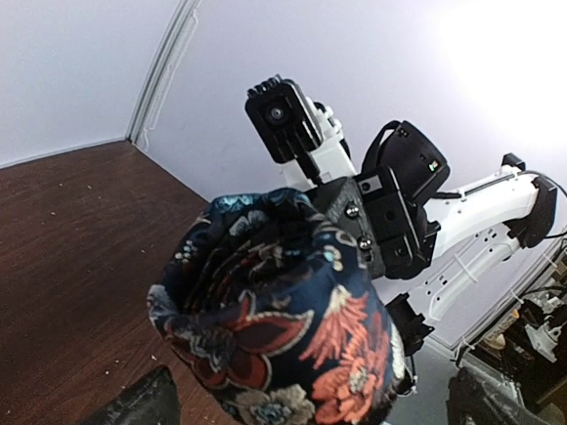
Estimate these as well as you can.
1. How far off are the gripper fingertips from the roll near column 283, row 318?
4.1 centimeters
